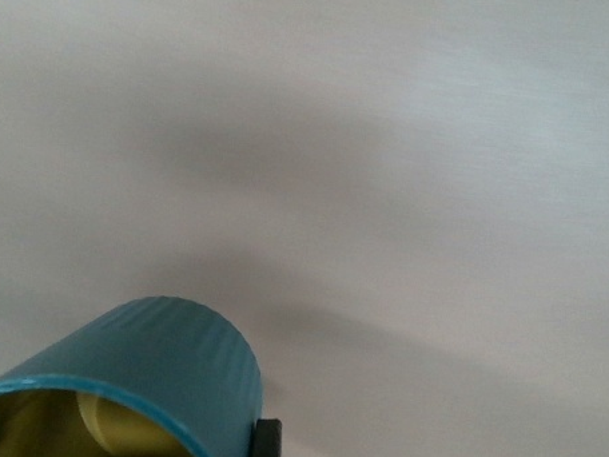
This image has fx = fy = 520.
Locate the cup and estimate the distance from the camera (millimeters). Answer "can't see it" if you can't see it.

(136, 378), 116 mm

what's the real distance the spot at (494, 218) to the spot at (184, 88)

155 mm

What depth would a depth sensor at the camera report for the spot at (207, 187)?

Maybe 253 mm.

